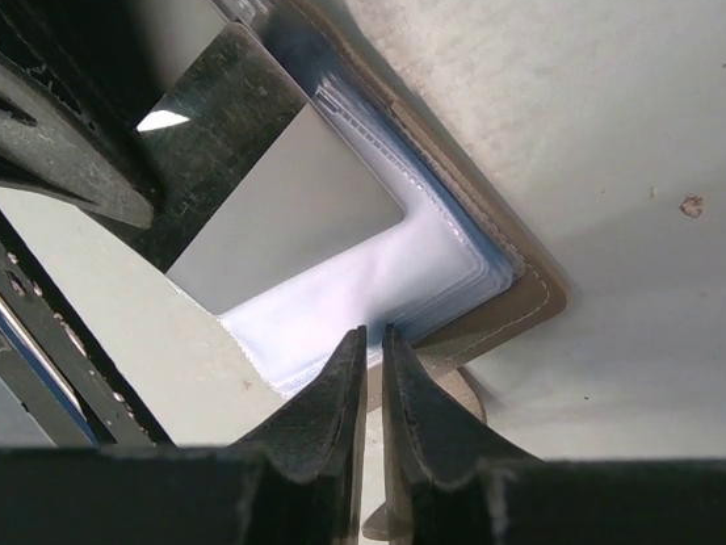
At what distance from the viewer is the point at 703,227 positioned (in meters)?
0.102

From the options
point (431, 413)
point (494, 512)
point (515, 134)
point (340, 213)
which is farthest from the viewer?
point (340, 213)

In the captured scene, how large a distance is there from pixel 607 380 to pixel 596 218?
0.135ft

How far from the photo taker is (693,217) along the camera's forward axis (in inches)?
4.01

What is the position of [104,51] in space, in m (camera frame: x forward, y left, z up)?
(0.144, 0.065, 0.056)

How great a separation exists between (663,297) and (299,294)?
0.287 feet

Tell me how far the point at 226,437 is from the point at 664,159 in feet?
0.679

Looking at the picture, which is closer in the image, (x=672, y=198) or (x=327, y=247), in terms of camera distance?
(x=672, y=198)

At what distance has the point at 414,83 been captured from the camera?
0.117 meters

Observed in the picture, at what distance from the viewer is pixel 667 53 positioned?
0.091 metres

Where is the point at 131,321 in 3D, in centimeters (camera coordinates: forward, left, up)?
(23.6, 9.5, -2.0)

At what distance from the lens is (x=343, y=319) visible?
15.1 centimetres

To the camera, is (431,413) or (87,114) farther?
(87,114)

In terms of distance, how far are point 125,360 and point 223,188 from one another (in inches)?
5.80

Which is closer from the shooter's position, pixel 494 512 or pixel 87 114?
pixel 494 512

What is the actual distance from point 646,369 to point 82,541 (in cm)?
12.1

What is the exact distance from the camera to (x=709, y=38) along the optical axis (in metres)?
0.087

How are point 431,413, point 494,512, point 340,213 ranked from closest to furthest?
point 494,512
point 431,413
point 340,213

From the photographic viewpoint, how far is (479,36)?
0.346 feet

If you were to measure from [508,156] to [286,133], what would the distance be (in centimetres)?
4.9

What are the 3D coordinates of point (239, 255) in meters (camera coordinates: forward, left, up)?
(0.154, 0.033, 0.005)

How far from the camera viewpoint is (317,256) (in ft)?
0.469

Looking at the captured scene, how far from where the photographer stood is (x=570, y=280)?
0.121 metres
